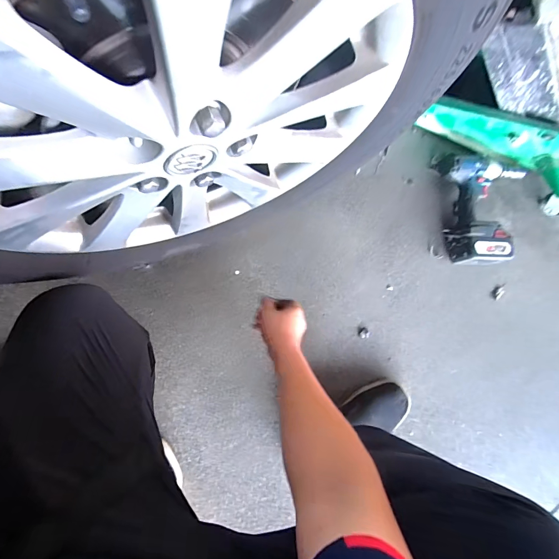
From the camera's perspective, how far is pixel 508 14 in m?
0.414

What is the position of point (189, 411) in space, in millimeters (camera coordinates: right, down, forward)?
(-189, 277, 713)

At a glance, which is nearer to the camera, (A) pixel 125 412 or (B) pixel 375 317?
(A) pixel 125 412

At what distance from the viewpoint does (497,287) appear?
82.1cm

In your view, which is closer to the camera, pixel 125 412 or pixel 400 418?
pixel 125 412

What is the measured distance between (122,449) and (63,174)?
30.2cm

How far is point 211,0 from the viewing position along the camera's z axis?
0.200 meters

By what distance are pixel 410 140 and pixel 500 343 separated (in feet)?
1.720

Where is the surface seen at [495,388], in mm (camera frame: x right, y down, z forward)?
(498, 252, 784)

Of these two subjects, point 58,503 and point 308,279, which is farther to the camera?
point 308,279

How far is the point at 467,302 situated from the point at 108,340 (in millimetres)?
750

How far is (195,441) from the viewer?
0.712 metres

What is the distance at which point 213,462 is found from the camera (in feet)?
2.338

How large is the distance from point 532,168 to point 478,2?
70.5cm

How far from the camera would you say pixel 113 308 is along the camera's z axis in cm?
47.3

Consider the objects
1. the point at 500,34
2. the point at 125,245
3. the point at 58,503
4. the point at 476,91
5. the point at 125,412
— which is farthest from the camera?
the point at 476,91

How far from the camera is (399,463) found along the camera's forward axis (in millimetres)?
428

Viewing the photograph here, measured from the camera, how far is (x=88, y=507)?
13.29 inches

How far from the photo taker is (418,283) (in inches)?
31.44

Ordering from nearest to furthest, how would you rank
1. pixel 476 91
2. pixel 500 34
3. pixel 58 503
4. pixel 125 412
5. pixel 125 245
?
pixel 58 503 < pixel 125 412 < pixel 125 245 < pixel 500 34 < pixel 476 91

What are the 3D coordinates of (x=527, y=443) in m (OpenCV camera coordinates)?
(0.578, 0.382, 0.794)

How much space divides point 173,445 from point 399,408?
482 mm

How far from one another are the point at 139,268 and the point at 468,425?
80.5 cm
